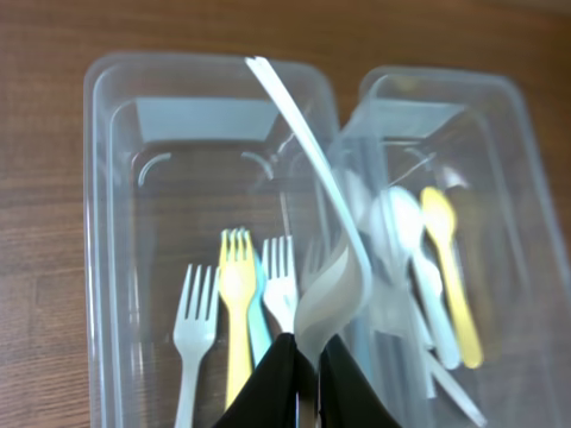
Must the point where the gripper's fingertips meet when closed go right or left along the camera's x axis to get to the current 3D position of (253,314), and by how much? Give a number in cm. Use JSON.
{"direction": "left", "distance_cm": 2.8}

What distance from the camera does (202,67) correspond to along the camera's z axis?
212 mm

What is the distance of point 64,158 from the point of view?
0.279 metres

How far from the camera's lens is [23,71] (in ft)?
0.935

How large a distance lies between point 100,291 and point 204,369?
0.285ft

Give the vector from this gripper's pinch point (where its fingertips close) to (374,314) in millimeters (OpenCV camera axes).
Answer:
(66, 47, 211)

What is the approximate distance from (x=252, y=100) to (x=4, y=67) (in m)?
0.182

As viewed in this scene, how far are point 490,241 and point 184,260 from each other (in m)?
0.282

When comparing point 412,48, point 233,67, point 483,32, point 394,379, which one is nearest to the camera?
point 233,67

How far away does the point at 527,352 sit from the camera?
1.124ft

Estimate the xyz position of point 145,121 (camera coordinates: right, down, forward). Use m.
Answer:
(-0.091, -0.060, 0.259)

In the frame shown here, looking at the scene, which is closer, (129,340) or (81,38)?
(129,340)

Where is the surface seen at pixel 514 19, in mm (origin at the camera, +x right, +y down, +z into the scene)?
(279, -237, 449)

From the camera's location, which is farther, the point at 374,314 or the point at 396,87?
the point at 374,314

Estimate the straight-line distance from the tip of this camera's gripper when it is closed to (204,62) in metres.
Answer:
0.173

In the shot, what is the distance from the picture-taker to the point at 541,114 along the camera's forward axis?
42.3cm

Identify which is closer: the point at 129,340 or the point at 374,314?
the point at 129,340

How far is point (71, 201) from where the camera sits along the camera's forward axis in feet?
0.897

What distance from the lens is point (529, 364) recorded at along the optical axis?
340 mm

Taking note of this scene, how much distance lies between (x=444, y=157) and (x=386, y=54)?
119 mm

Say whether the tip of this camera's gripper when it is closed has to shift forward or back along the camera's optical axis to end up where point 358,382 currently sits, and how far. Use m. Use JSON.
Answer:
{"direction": "back", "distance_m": 0.028}

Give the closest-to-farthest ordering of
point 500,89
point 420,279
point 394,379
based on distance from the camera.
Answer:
point 500,89, point 394,379, point 420,279

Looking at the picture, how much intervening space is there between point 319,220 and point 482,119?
0.501 feet

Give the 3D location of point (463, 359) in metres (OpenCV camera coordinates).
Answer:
(0.150, 0.123, 0.313)

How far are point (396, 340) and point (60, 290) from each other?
0.809 ft

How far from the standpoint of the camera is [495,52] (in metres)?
0.425

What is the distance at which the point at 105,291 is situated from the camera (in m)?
0.265
